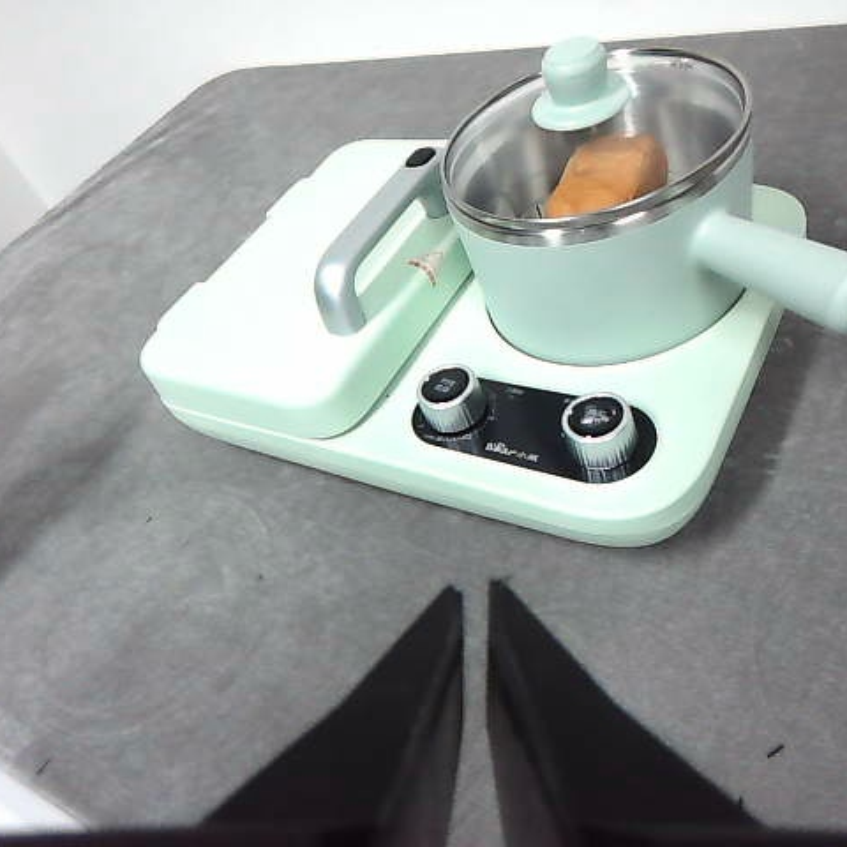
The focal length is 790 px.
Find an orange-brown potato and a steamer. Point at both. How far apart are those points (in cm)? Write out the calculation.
Orange-brown potato: at (606, 175), depth ≈ 38.7 cm
Steamer: at (616, 265), depth ≈ 36.8 cm
Offset in the image plane ≈ 4.7 cm
Depth offset = 38.7 − 36.8 = 1.9 cm
Straight-line distance = √(offset in the image plane² + depth offset²) = √(4.7² + 1.9²) = 5.1 cm
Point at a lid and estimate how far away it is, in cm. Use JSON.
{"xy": [595, 126], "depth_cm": 37.8}
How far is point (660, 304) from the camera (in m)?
0.39
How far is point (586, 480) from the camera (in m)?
0.37
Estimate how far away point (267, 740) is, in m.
0.39
